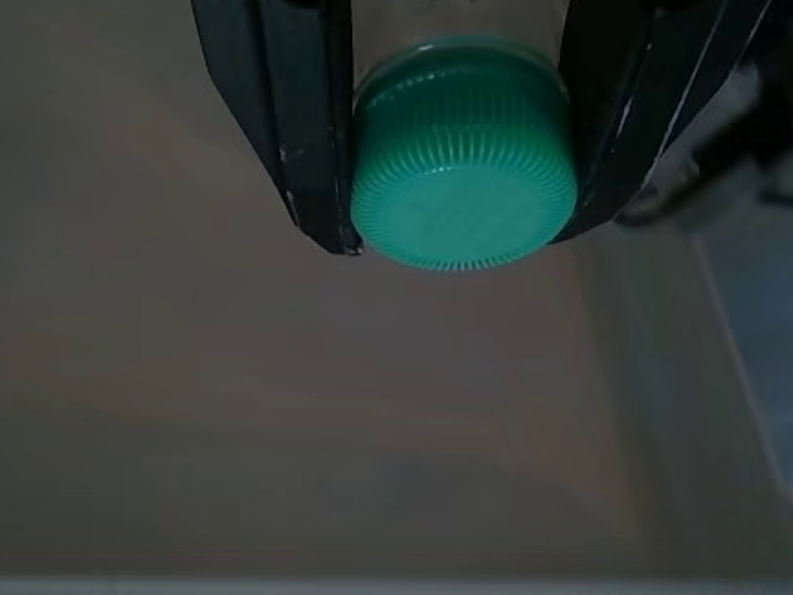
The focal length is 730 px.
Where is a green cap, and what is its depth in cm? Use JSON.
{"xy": [463, 158], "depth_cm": 7.8}
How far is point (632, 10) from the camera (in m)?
0.069
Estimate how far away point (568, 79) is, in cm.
8.3
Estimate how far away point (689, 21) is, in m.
0.066
